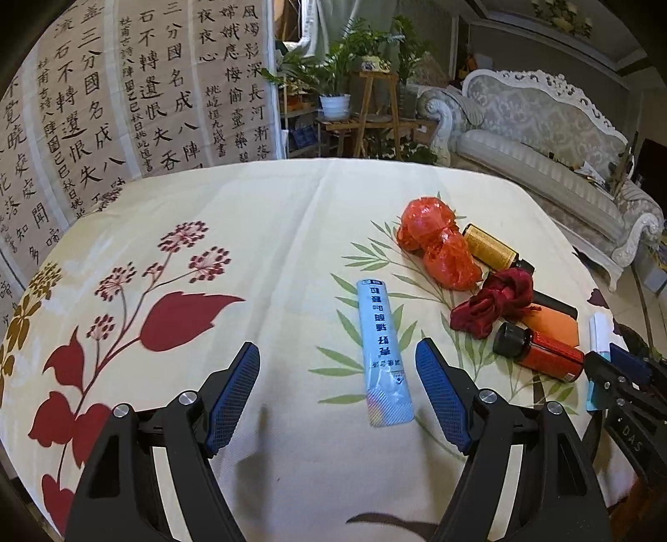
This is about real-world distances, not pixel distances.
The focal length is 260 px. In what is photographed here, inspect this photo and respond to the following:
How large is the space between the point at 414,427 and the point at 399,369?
0.033 metres

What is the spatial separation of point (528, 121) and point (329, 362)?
2261 mm

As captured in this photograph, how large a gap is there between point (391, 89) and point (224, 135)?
0.833 meters

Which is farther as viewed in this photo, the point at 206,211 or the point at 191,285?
the point at 206,211

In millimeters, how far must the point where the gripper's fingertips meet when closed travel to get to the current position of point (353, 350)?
18

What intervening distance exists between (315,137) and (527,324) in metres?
1.570

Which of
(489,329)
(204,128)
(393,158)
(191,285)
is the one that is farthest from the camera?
(393,158)

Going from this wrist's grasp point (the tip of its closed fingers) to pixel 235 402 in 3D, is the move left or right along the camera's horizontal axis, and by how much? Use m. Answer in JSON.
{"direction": "left", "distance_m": 0.038}

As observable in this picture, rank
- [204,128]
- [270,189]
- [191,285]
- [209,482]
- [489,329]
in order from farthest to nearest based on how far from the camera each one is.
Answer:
[204,128] > [270,189] > [191,285] > [489,329] > [209,482]

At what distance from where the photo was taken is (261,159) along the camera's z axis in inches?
39.81

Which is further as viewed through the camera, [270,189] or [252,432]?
[270,189]

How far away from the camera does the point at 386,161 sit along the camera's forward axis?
13.67 inches

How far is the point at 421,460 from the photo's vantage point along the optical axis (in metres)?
0.099

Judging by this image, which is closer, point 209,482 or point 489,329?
point 209,482

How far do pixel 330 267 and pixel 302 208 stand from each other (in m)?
0.093

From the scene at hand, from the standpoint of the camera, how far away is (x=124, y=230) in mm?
242

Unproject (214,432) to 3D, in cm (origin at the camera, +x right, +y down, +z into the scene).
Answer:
(-3.7, 4.7, 6.2)

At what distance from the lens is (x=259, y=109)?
2.800 ft

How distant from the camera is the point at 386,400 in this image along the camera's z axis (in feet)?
0.399

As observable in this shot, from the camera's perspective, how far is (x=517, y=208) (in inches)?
10.57

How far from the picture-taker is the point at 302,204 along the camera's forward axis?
0.842ft

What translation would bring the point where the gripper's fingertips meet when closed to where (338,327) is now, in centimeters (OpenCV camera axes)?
(0.1, -0.6, 2.5)

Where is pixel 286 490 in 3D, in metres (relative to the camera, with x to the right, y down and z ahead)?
(-0.024, 0.099, 0.089)

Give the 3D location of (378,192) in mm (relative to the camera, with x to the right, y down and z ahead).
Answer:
(47, -99, 277)

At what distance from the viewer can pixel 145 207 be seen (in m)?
0.278

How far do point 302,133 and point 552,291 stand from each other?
149.4cm

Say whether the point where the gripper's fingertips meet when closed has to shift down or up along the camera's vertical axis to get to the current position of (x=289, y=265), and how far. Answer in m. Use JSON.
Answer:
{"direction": "up", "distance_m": 0.046}
